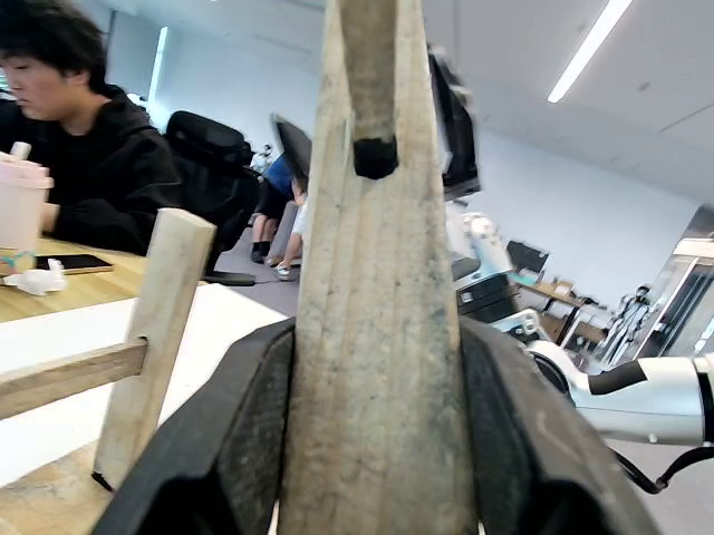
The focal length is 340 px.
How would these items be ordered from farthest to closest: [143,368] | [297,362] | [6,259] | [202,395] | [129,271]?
1. [129,271]
2. [6,259]
3. [143,368]
4. [297,362]
5. [202,395]

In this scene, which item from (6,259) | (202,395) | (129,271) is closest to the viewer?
(202,395)

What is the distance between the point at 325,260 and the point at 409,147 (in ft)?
0.14

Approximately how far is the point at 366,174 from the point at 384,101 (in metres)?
0.02

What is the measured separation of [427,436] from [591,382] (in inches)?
11.35

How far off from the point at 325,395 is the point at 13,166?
69.0 centimetres

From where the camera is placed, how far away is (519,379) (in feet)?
0.21

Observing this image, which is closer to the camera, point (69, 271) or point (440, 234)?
point (440, 234)

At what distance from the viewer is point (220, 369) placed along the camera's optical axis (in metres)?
0.07

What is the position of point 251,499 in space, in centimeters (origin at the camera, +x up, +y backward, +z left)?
(-3.8, -6.3, 2.1)

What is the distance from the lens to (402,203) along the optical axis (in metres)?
0.09

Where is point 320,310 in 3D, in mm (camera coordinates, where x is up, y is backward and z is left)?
(-5, -88, 12)

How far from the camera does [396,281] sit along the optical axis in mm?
88

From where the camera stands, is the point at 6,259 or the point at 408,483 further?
the point at 6,259

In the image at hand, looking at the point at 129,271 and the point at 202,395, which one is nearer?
the point at 202,395

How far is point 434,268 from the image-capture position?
0.289 ft

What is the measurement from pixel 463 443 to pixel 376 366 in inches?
1.00

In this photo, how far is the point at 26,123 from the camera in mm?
786

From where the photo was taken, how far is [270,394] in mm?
71

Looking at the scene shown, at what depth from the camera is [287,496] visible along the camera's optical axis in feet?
0.25

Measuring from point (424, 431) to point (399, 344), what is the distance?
0.066 ft

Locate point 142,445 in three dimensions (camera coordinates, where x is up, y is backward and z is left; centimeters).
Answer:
(-11.9, -26.4, 17.5)

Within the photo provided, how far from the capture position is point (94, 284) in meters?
0.59
